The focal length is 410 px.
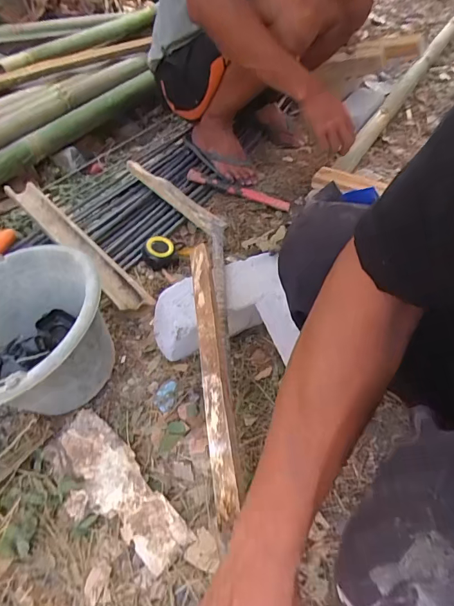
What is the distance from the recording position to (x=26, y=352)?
57.5 centimetres

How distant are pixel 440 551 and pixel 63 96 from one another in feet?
4.57

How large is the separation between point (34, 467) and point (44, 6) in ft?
6.34

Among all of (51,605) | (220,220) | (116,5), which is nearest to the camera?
(51,605)

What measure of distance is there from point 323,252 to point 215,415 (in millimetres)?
214

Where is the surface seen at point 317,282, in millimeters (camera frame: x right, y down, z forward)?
(91, -20, 410)

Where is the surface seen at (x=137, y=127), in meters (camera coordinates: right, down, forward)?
(-0.293, -0.574, 1.327)

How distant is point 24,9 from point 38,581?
2.10 m

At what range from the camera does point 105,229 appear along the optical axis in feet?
3.10

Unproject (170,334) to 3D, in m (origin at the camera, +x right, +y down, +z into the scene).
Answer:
(-0.090, 0.051, 0.654)

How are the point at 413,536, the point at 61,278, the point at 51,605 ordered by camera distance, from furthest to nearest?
the point at 61,278
the point at 51,605
the point at 413,536

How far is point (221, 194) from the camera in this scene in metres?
1.06

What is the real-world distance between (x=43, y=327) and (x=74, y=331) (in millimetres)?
169

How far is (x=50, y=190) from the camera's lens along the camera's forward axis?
41.93 inches

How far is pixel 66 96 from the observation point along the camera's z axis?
121.4 cm

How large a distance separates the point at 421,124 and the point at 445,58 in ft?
2.56

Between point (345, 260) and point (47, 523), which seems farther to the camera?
point (47, 523)

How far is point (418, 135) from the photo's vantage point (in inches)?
53.50

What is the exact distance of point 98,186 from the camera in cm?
110.2

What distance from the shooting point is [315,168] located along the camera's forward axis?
1188mm

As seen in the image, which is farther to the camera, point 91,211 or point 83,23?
point 83,23

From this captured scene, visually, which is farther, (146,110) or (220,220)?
(146,110)

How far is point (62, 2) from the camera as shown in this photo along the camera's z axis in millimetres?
1715
